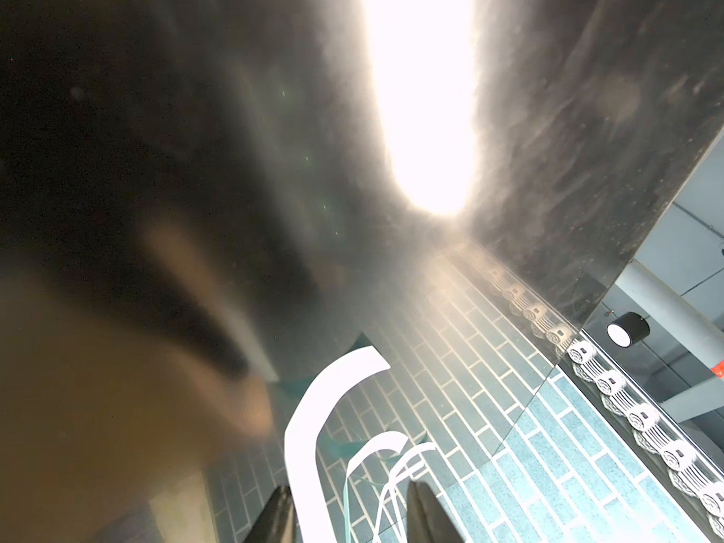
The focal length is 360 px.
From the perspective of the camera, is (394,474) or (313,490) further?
(394,474)

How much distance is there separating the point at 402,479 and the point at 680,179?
0.22m

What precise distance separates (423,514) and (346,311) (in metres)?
0.04

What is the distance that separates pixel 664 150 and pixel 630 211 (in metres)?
0.03

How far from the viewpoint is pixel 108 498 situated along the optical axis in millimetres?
83

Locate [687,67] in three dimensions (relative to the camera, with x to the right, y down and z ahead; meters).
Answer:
(0.075, -0.044, 0.086)

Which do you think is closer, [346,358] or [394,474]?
[346,358]

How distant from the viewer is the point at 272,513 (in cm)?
7.4

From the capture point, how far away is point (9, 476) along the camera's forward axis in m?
0.06

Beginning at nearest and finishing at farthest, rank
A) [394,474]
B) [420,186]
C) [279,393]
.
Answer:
1. [420,186]
2. [279,393]
3. [394,474]

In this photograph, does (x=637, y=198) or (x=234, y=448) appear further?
(x=637, y=198)

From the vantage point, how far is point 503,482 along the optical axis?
0.70 metres

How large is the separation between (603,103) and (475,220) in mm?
35

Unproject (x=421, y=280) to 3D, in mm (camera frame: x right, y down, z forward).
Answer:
(15, 2, 89)

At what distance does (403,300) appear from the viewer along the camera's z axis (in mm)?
91

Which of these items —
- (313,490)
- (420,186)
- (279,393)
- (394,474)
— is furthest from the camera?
(394,474)

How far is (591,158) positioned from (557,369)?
2.707 feet

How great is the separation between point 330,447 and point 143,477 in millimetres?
66

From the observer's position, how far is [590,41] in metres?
0.07

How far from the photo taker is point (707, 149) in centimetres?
12.4

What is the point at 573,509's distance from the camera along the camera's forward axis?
66.7 centimetres

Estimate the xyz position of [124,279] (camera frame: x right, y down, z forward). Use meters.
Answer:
(-0.034, 0.001, 0.049)

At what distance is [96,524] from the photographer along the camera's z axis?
8.8cm
